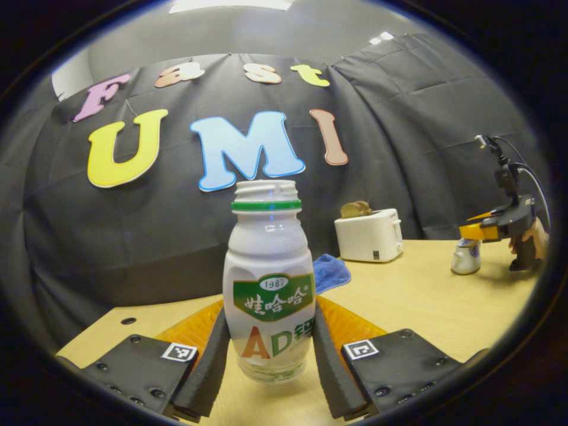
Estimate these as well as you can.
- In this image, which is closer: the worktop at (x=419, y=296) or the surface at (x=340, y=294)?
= worktop at (x=419, y=296)
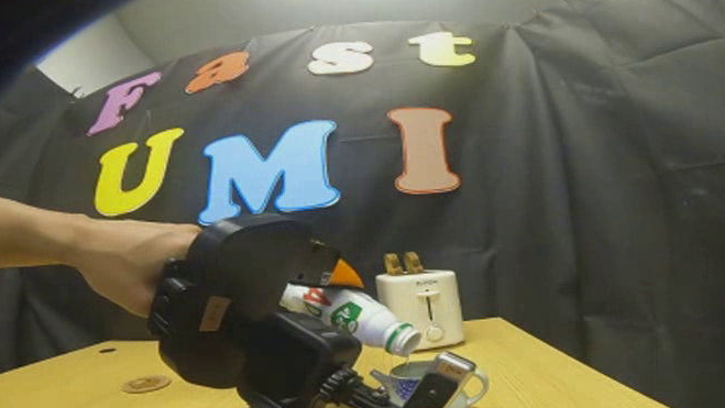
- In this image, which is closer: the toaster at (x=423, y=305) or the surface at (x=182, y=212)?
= toaster at (x=423, y=305)
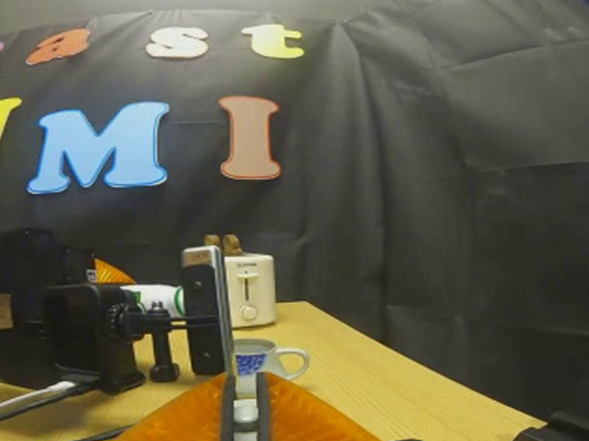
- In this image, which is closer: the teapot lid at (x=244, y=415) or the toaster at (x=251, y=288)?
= teapot lid
